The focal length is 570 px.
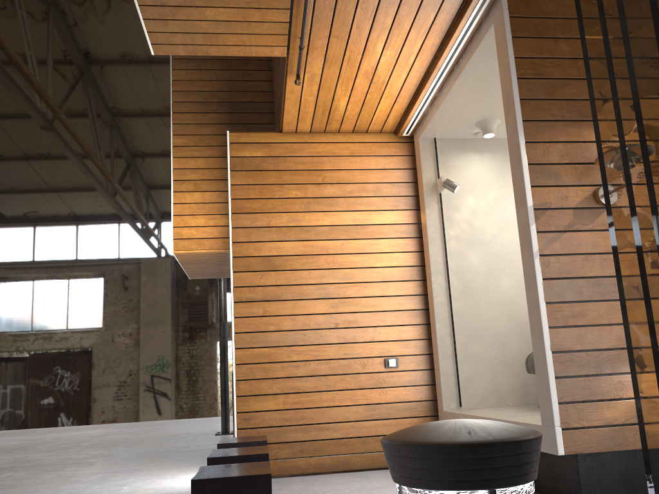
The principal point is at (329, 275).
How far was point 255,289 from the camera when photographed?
5.00 meters

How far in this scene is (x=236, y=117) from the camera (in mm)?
6525

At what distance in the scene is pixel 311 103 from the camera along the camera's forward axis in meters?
4.77

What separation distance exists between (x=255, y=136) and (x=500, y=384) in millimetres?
3112

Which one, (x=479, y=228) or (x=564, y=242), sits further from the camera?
(x=479, y=228)

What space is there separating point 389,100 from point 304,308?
1920 millimetres

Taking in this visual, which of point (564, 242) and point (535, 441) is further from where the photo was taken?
point (564, 242)

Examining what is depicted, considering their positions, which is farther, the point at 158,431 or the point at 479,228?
the point at 158,431

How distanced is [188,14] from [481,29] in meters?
1.89

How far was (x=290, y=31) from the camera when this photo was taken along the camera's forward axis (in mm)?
3821

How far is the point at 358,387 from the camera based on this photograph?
494cm

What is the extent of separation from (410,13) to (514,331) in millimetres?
2794

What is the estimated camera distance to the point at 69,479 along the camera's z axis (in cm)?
535

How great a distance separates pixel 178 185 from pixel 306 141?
1.78 metres

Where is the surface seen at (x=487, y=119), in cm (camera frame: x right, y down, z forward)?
(136, -135, 492)

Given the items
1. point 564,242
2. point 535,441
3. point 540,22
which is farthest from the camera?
point 540,22

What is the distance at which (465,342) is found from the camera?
16.2 ft

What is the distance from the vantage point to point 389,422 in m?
4.92

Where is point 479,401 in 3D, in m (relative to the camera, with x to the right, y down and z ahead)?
(1.28, 1.07, 4.87)

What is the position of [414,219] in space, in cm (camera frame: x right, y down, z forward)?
(79, -52, 529)

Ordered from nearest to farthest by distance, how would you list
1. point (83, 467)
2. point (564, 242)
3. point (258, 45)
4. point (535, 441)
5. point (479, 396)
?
point (535, 441)
point (564, 242)
point (258, 45)
point (479, 396)
point (83, 467)

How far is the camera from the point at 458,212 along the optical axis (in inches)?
203

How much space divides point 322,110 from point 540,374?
9.57 ft
